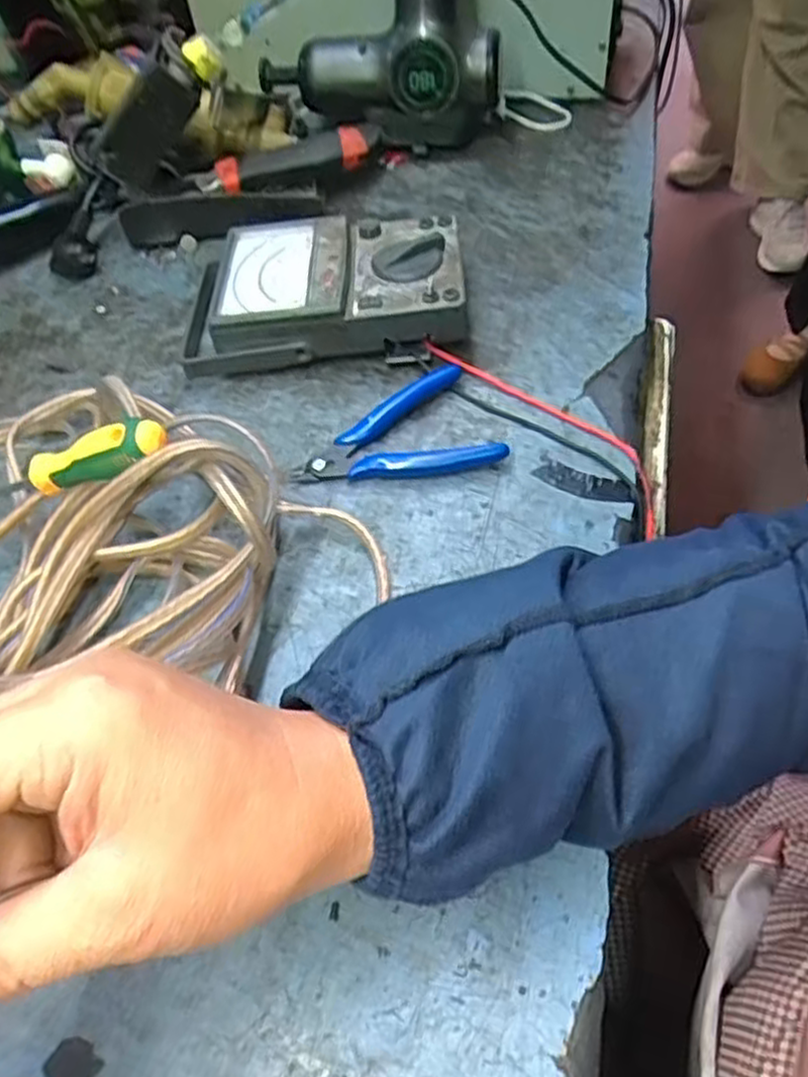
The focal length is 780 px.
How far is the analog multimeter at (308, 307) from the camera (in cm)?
53.4
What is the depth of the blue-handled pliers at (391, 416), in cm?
47.4
